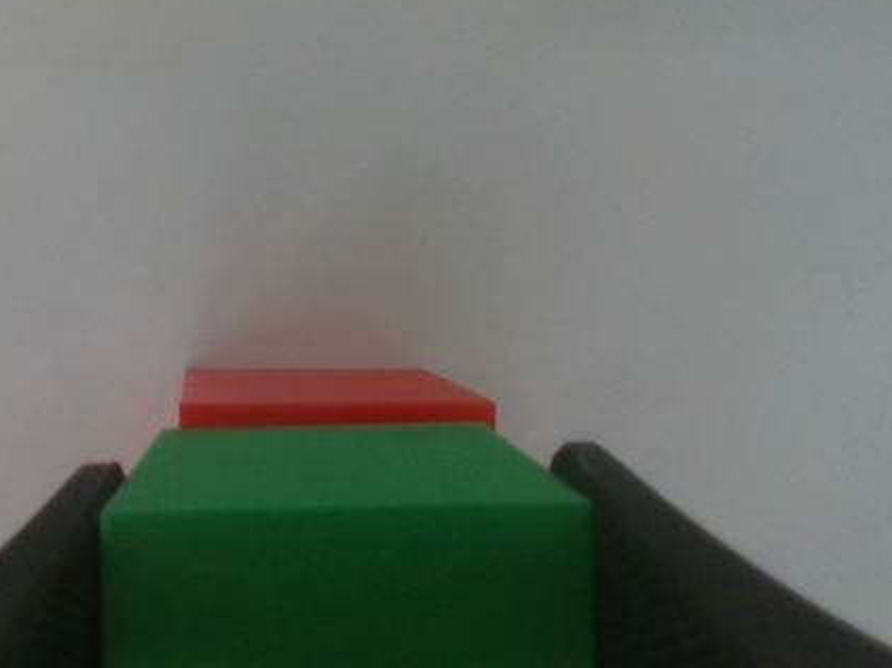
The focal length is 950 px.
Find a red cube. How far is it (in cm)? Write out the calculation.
Position in the image: (335, 400)
Edges: (180, 398), (485, 398)
Size in the image = 485 - 180 = 305 px
Real size ≈ 5.9 cm
Distance = focal length * real size / size in the image = 950 * 5.9 / 305 = 18.4 cm
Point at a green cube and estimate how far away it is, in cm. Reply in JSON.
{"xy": [345, 563], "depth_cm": 10.6}
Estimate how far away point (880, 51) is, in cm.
20.7
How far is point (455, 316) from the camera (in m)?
0.197
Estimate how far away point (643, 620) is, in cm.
9.2
